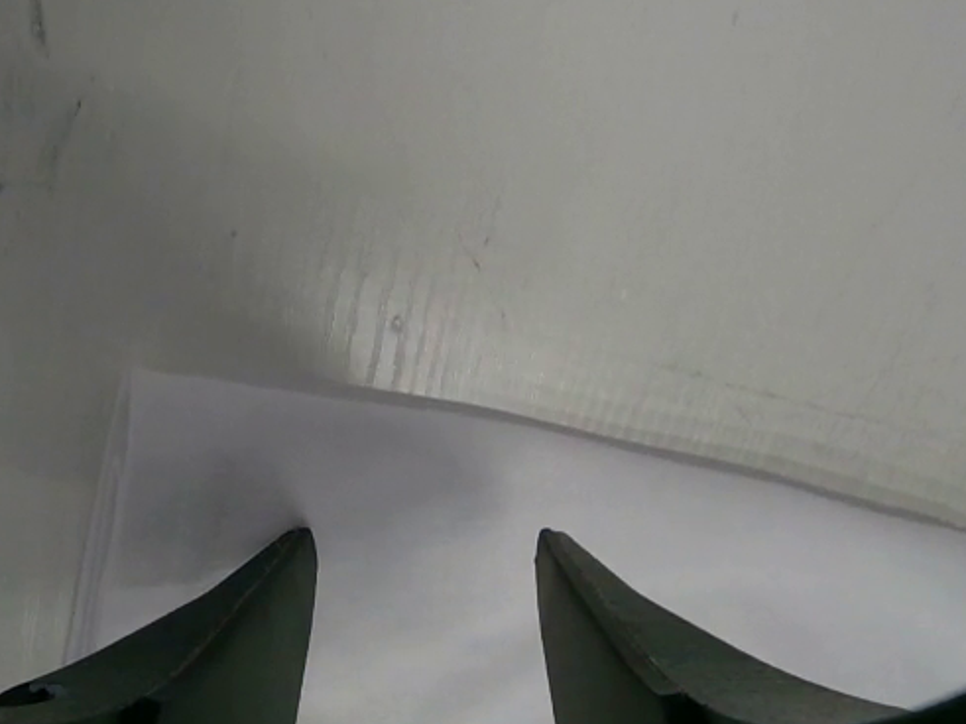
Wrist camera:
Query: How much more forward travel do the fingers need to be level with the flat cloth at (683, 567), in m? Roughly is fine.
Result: 0.03
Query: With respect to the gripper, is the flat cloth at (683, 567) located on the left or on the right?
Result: right
